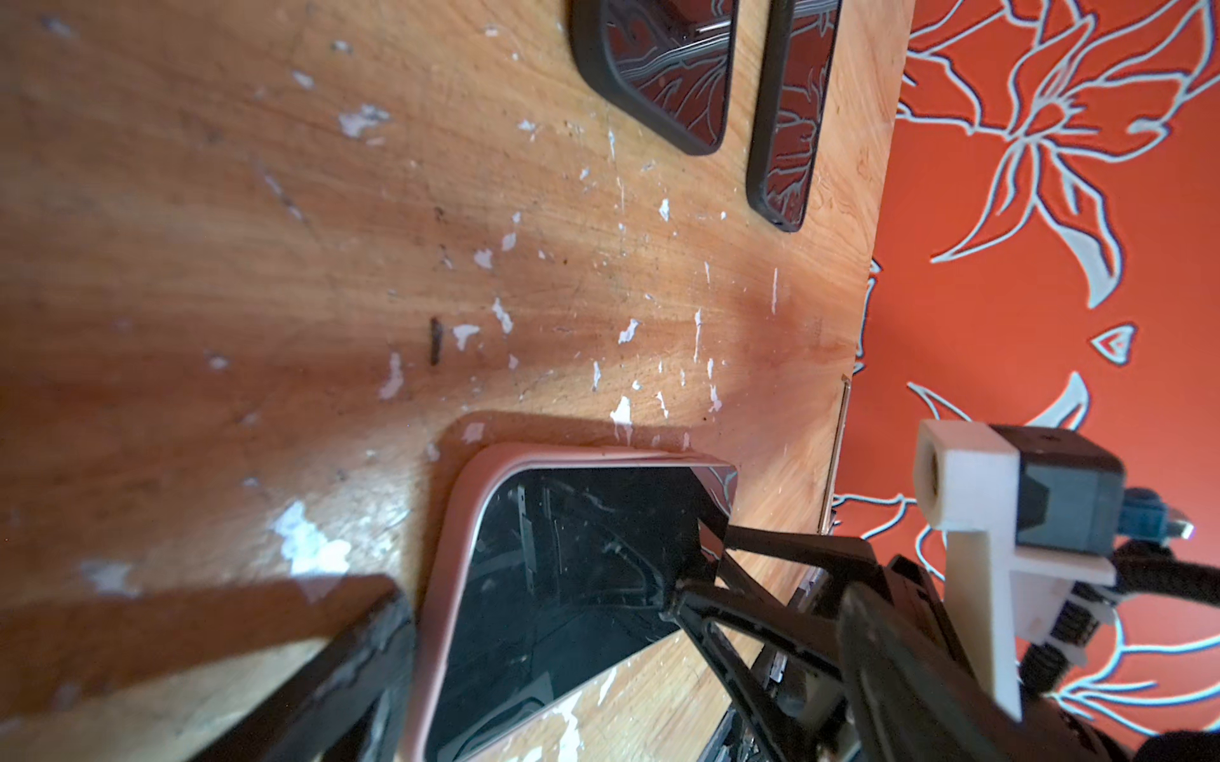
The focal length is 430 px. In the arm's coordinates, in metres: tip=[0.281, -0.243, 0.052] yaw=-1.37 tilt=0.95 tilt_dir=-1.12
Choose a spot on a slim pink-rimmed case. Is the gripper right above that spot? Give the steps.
Slim pink-rimmed case: pixel (506, 458)
Going straight down, the gripper lands at: (527, 559)
Offset right in the image ~ -0.002 m
Offset up in the image ~ 0.027 m
Image right, in the arm's axes = (cos(yaw), sin(yaw)) = (cos(-1.37), sin(-1.37)) = (0.199, -0.980)
Image up, in the arm's axes = (-sin(yaw), cos(yaw)) = (0.980, 0.199)
Move = offset right * image right + offset up * image up = -0.002 * (0.199, -0.980) + 0.027 * (0.980, 0.199) = (0.026, 0.007) m
Target = tip + move = (0.281, -0.243) + (0.026, 0.007) = (0.307, -0.236) m
Distance to move = sqrt(0.026**2 + 0.007**2) = 0.027 m
Lined up (within 0.02 m)? 0.027 >= 0.02, so no
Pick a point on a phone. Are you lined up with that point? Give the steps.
Phone: pixel (578, 530)
Going straight down, the gripper lands at: (527, 559)
Offset right in the image ~ 0.018 m
Offset up in the image ~ -0.001 m
Image right, in the arm's axes = (cos(yaw), sin(yaw)) = (cos(-1.37), sin(-1.37)) = (0.199, -0.980)
Image up, in the arm's axes = (-sin(yaw), cos(yaw)) = (0.980, 0.199)
Move = offset right * image right + offset up * image up = 0.018 * (0.199, -0.980) + (-0.001) * (0.980, 0.199) = (0.003, -0.018) m
Target = tip + move = (0.281, -0.243) + (0.003, -0.018) = (0.284, -0.261) m
Distance to move = sqrt(0.003**2 + (-0.018)**2) = 0.018 m
Lined up (within 0.02 m)? 0.018 < 0.02, so yes
